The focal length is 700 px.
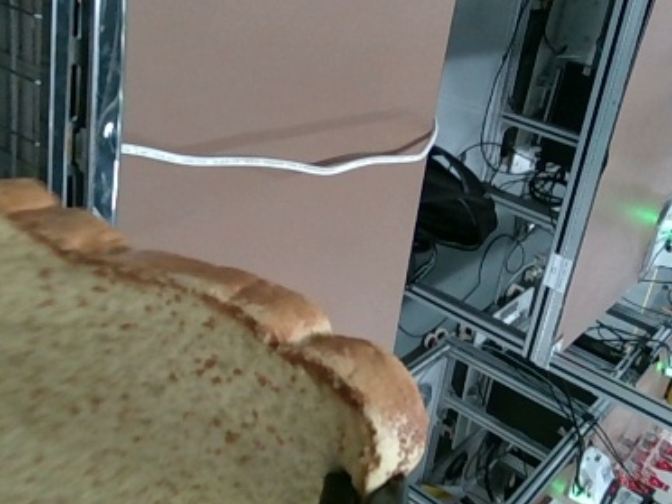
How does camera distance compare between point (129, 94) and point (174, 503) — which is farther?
point (129, 94)

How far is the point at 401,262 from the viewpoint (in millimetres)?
861

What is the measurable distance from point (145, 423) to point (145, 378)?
0.038 ft

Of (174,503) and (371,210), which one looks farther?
(371,210)

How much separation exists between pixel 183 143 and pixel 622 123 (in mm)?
1002

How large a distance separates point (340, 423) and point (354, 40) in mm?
549

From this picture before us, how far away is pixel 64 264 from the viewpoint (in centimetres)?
18.4

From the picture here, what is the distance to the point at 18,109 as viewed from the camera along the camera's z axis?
0.942ft

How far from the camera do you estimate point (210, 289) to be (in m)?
0.167

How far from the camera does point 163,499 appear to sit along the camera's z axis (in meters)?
0.179

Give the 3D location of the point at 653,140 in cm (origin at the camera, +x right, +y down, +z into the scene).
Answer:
(69.9, -24.8, 147.6)

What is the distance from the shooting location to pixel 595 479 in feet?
7.349

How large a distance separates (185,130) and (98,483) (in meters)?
0.394

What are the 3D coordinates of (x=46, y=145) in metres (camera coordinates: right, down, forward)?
(-0.112, -0.042, 0.285)

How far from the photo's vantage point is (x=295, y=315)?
165 mm

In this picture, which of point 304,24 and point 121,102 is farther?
point 304,24

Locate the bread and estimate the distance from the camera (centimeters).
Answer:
(152, 416), 17.7 centimeters

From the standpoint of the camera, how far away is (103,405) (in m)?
0.184
